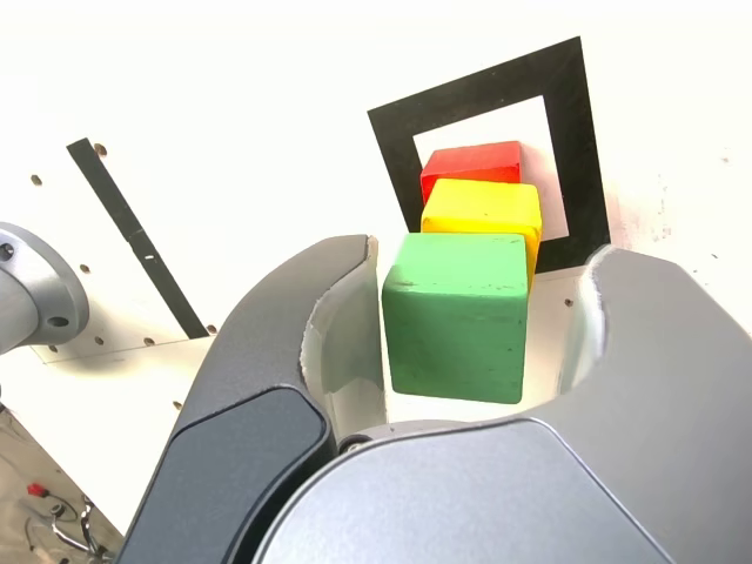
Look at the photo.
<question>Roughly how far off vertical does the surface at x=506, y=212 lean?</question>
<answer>~2 degrees</answer>
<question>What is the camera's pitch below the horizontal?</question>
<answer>~56 degrees</answer>
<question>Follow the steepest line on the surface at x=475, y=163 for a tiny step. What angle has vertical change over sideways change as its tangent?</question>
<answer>~89 degrees</answer>
